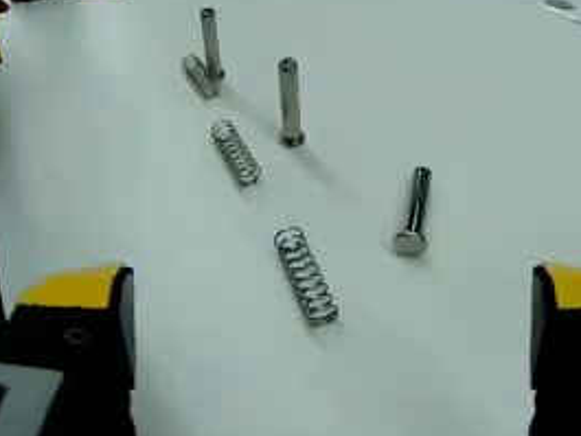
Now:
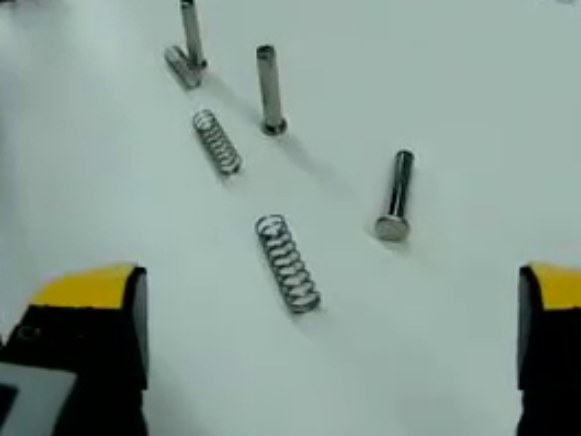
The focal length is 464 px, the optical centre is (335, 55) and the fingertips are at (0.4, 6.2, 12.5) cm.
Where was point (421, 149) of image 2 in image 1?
[437, 167]
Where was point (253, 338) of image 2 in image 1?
[267, 348]
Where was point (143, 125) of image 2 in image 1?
[160, 133]
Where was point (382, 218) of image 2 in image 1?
[400, 233]
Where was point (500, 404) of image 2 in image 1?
[509, 411]
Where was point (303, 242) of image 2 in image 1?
[321, 255]
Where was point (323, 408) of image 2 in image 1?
[336, 418]
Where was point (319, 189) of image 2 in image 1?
[336, 202]
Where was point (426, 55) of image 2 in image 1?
[442, 72]
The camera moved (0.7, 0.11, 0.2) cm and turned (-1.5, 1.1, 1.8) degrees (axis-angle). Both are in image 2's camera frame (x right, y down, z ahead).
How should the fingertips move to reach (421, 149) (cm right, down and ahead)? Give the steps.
In image 1: (437, 167)
Lens distortion: small
With the camera's turn undone = (437, 167) rotated by (1.5, -1.1, -1.8) degrees = (430, 151)
Shift in x = 430 - 421 = 9 px, too small to triangulate
Estimated depth: about 27.5 cm
Right of the camera: about 5.2 cm
Down from the camera: about 5.7 cm
Offset = (right, down, depth) - fingertips = (5.2, 5.7, 27.5) - (0.4, 6.2, 12.5) = (4.8, -0.5, 15.0) cm
Is that point where the fingertips would close? no
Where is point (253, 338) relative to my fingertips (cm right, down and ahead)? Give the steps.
In image 1: (267, 348)
Lens distortion: too large to triangulate
Estimated depth: about 16.9 cm
Right of the camera: about -3.5 cm
Down from the camera: about 12.1 cm
Offset = (right, down, depth) - fingertips = (-3.5, 12.1, 16.9) - (0.4, 6.2, 12.5) = (-3.9, 5.9, 4.4) cm
Is that point where the fingertips would close? no
